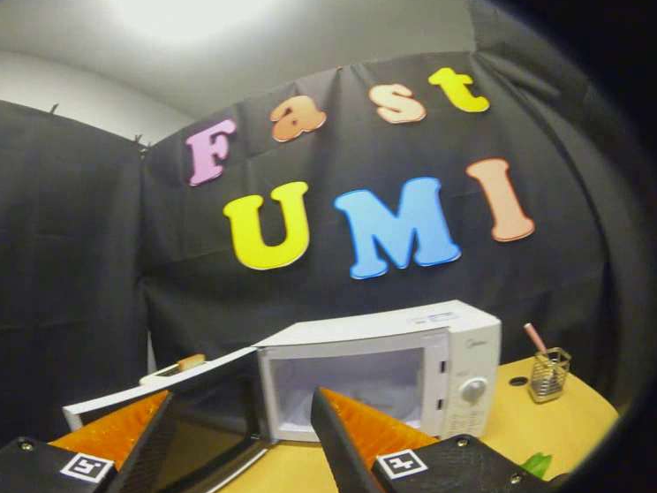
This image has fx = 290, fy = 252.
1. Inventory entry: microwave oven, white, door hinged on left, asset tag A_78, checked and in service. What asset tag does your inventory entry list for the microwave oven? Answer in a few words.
Asset tag A_78
2. What's the camera's distance to the spot at pixel [119, 287]? Measure in cm. Just the number.
90.8
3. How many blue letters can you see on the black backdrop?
There is one blue letter.
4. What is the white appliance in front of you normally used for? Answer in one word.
Heating
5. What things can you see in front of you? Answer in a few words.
Microwave, colourful letters, black curtain, mesh holder, yellow table
6. Can you tell me which is farther away, the spot at pixel [462, 406] or the square black-and-white coded marker seen at [87, 466]?
spot at pixel [462, 406]
